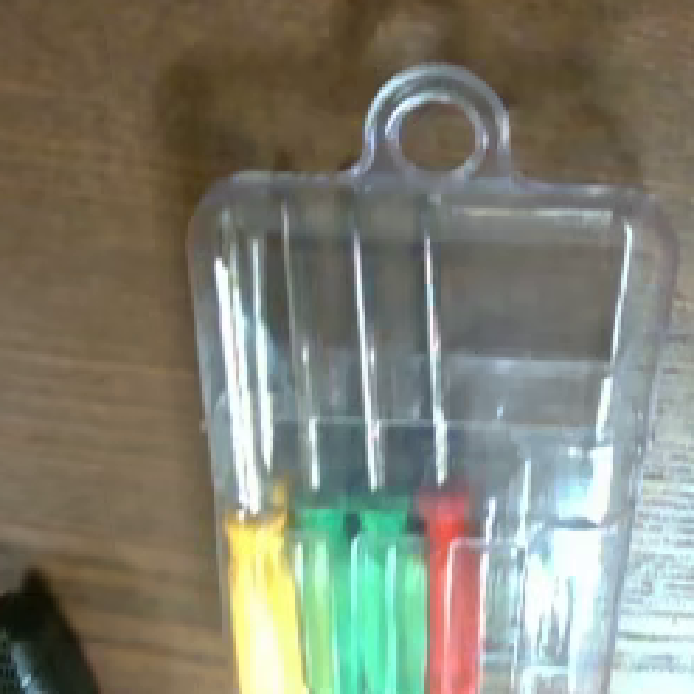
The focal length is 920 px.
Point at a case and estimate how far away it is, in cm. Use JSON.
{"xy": [436, 302], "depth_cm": 15.6}
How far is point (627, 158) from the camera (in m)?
0.145
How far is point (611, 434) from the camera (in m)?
0.166
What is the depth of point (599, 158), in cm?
14.5
